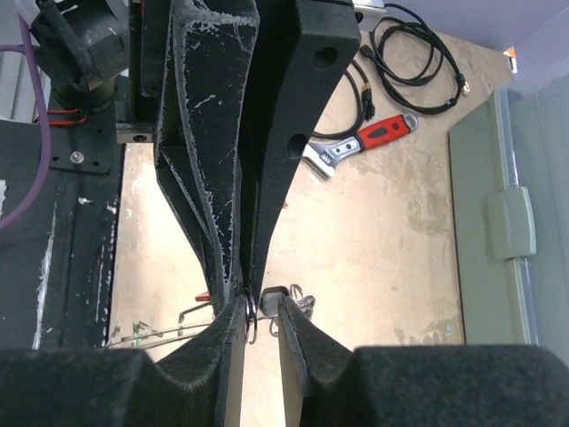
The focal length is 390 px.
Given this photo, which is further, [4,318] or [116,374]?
[4,318]

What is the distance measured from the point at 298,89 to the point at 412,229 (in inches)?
20.11

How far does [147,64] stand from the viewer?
0.431 ft

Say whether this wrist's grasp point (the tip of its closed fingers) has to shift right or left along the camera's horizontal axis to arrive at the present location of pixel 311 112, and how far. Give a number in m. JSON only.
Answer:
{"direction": "right", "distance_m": 0.018}

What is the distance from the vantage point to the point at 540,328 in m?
0.478

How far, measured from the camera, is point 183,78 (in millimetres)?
106

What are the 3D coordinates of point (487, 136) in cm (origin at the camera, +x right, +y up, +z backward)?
(29.8, 11.3, -57.9)

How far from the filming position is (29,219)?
0.386 metres

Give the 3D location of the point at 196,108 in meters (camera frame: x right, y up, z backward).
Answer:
(-0.026, 0.031, -0.114)

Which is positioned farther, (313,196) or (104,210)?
(313,196)

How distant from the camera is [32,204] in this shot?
391mm

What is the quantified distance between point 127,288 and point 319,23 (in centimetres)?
38.0

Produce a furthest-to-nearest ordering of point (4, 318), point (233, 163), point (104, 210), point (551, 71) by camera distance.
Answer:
point (551, 71) → point (104, 210) → point (4, 318) → point (233, 163)

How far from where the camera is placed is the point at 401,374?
0.032 metres

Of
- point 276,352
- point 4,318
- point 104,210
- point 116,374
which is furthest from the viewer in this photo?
point 276,352

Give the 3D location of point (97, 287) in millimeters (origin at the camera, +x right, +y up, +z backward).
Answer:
(-199, -79, -399)

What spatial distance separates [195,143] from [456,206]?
0.586 metres

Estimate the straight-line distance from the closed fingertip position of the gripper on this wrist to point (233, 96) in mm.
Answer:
79

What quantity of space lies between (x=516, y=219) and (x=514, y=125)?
5.80 inches

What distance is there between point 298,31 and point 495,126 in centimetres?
55.0

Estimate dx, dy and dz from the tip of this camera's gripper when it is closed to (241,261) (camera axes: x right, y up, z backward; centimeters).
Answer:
(-0.9, 1.8, -1.0)

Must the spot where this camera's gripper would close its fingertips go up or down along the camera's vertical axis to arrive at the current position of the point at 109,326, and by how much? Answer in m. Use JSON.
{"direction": "down", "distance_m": 0.082}

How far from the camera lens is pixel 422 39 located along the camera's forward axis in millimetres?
712

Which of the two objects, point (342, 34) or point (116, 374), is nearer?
point (116, 374)

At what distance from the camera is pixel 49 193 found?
1.313ft

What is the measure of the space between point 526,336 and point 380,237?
213mm

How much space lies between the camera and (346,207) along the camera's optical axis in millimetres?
554
